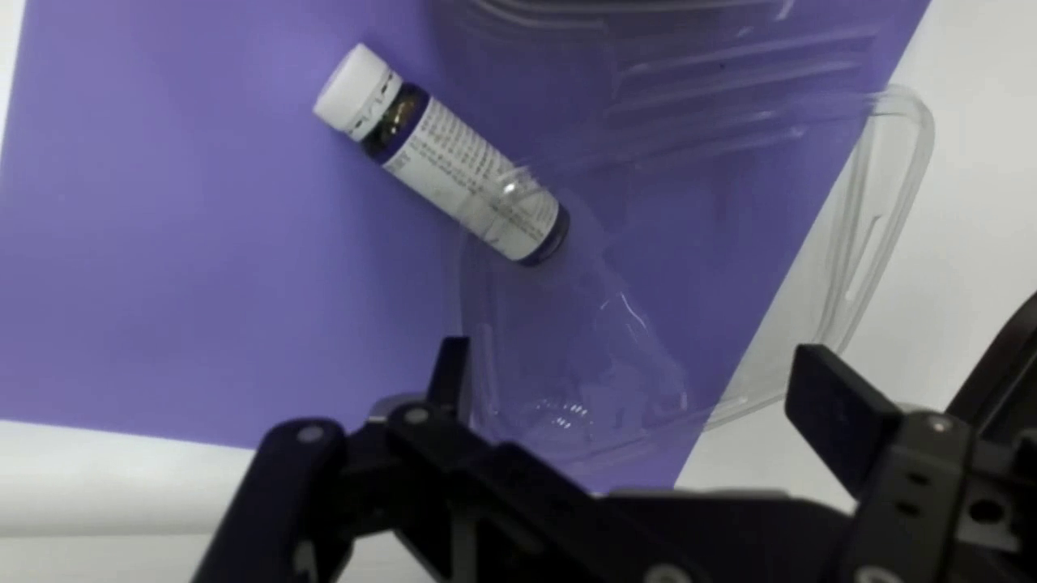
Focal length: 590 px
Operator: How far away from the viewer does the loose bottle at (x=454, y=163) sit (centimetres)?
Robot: Approximately 16.5cm.
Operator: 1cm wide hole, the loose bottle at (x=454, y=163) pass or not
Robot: No.
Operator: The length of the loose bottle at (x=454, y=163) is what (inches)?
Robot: Approximately 3.1in.
